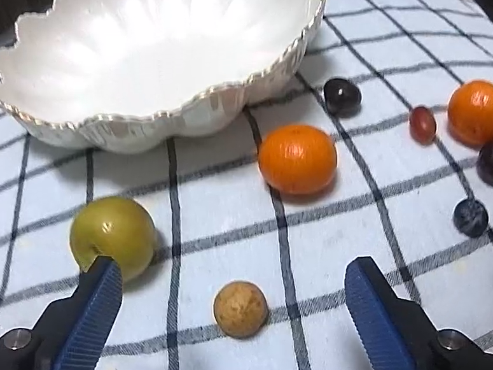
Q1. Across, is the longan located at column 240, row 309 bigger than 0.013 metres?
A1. Yes

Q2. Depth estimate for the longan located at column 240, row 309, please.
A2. 17.2 centimetres

